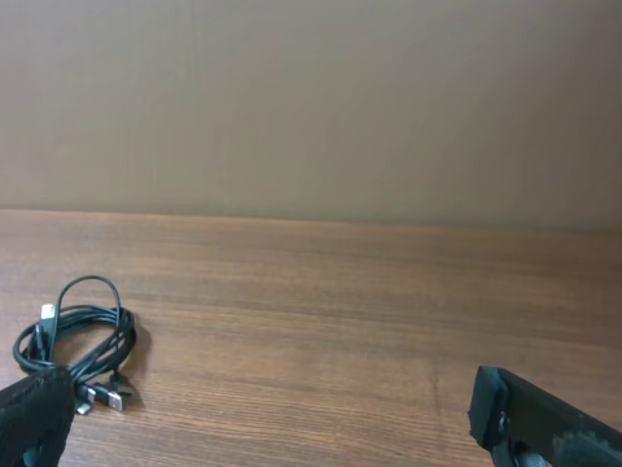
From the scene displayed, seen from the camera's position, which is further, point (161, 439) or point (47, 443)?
point (161, 439)

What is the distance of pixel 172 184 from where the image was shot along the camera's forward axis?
0.642 meters

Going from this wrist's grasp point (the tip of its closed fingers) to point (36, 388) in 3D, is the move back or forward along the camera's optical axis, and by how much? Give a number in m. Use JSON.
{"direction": "back", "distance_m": 0.018}

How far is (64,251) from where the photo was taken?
1.775 ft

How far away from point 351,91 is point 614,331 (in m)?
0.393

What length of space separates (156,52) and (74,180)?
0.255m

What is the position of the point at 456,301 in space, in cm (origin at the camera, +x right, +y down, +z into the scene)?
(15.2, 7.2, 45.4)

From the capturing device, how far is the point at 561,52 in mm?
527

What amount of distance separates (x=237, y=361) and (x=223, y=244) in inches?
8.95

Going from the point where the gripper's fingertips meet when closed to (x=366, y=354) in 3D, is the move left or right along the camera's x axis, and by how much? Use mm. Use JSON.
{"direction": "right", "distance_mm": 55}

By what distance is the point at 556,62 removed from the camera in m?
0.533

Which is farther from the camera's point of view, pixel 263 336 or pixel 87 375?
pixel 263 336

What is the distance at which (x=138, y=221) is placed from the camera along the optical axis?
632mm

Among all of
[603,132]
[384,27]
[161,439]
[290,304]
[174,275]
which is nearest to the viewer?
[161,439]

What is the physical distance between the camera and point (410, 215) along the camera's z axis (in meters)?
0.636

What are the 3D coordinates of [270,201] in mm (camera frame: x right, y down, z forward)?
(-64, -48, 643)

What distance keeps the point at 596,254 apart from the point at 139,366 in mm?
552

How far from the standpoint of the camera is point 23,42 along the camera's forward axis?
1.836 feet

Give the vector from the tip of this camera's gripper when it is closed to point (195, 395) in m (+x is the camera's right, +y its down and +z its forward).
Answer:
(-0.085, 0.094, 0.234)

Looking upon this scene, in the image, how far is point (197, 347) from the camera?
379mm

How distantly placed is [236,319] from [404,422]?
18.4 cm

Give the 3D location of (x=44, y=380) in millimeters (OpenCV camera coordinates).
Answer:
(-53, 29, 80)

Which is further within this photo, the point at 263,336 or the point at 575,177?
the point at 575,177

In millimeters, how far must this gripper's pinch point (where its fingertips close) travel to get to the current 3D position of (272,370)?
276

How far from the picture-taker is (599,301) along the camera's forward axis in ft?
1.509

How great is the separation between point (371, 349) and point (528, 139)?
37.8 centimetres

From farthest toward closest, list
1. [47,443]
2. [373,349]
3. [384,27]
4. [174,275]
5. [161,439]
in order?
1. [384,27]
2. [174,275]
3. [373,349]
4. [161,439]
5. [47,443]
